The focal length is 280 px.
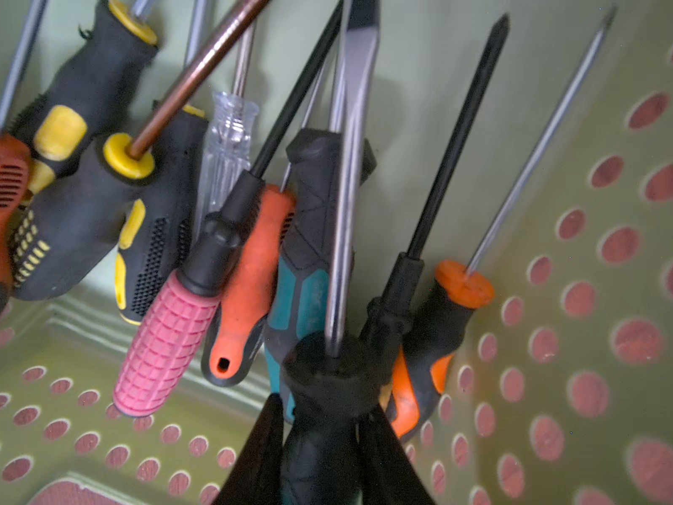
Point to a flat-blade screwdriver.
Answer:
(326,362)

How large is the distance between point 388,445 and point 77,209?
11.9 centimetres

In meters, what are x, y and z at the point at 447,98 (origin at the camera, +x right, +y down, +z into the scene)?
(0.038, -0.049, 0.098)

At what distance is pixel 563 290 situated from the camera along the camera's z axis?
0.077m

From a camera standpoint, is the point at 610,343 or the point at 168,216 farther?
the point at 168,216

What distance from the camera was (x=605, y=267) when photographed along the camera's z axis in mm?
68

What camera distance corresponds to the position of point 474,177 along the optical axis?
0.106 meters

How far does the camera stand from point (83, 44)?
10.2 centimetres

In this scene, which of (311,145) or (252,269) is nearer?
(311,145)

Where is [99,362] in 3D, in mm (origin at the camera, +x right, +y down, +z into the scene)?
(-131, 56, 151)

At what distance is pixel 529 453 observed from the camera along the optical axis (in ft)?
0.234

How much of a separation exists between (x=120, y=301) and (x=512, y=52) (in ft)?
0.547

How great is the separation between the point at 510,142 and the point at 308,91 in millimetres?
74

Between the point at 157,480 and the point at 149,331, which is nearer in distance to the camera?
the point at 149,331

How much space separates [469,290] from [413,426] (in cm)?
5.5

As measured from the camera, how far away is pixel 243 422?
0.155 m

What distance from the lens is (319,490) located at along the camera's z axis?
2.90 inches

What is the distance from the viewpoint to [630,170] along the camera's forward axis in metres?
0.070
